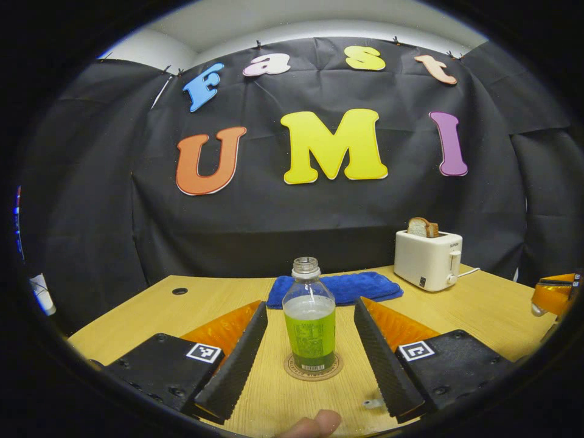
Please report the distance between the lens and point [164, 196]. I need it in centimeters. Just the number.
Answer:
63.4
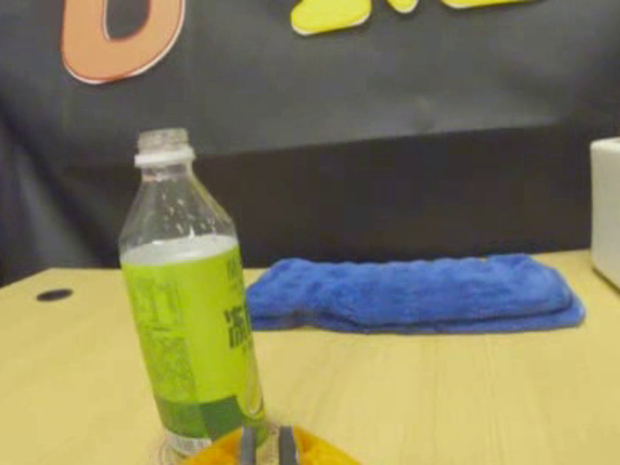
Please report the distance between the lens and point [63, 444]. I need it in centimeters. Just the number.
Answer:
30.3
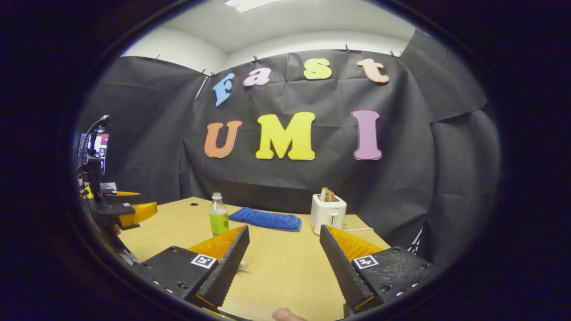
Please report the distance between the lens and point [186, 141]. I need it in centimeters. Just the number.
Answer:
96.3
